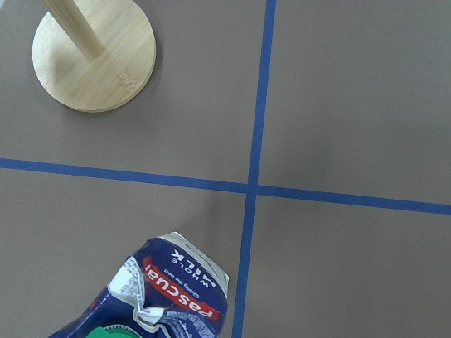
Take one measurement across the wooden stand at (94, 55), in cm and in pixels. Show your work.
Actual size ~ 12.6 cm
Edge pixels: (32, 55), (155, 55)
Size in pixels = 155 - 32 = 123 px
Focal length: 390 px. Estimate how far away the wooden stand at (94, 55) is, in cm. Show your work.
Depth = focal length * actual size / size in pixels = 390 * 12.6 / 123 = 40.0 cm
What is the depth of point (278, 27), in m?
0.395
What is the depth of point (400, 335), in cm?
37.2
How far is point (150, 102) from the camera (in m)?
0.397
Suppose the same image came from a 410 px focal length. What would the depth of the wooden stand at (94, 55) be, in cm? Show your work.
Depth = focal length * actual size / size in pixels = 410 * 12.6 / 123 = 42.0 cm
